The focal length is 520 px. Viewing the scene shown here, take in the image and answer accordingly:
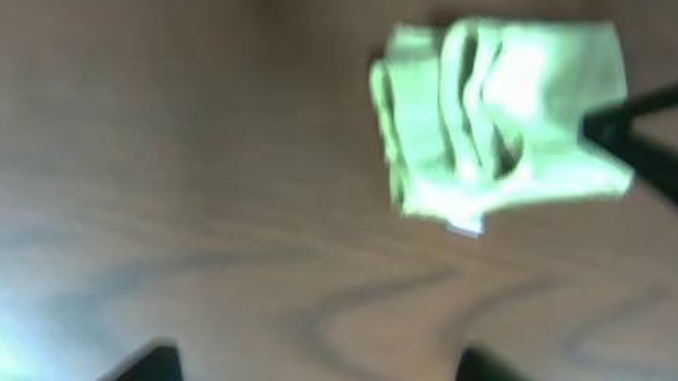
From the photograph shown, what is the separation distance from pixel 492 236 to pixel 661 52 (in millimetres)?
207

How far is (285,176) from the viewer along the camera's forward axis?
0.886ft

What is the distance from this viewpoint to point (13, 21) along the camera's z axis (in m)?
0.218

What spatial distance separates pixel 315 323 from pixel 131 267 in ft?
0.327

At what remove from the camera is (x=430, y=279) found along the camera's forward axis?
307 mm

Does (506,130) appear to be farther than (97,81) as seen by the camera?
Yes

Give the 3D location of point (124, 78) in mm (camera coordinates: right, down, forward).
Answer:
(-102, -53, 237)

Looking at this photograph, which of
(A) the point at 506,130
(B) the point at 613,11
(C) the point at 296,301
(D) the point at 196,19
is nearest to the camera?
(D) the point at 196,19

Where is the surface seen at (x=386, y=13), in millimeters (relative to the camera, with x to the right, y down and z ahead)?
(27, -102, 295)

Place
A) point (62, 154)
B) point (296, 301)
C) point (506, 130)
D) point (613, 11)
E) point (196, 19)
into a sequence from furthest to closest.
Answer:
point (613, 11)
point (506, 130)
point (296, 301)
point (196, 19)
point (62, 154)

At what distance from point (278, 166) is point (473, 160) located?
0.115 meters

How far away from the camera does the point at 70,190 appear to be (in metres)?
0.227

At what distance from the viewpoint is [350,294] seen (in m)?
0.285

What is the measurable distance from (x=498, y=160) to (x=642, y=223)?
150mm

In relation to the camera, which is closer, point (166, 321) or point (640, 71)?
point (166, 321)

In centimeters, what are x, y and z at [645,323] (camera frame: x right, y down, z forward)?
(22.4, 9.7, 38.4)

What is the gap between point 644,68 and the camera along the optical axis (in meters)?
0.384

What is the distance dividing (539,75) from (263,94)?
0.174 metres

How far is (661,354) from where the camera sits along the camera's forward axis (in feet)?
1.282

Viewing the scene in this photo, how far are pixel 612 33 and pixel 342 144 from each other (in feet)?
0.725

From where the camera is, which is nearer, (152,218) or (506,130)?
(152,218)

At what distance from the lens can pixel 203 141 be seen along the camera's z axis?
25.2cm

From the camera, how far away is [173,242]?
0.807 ft
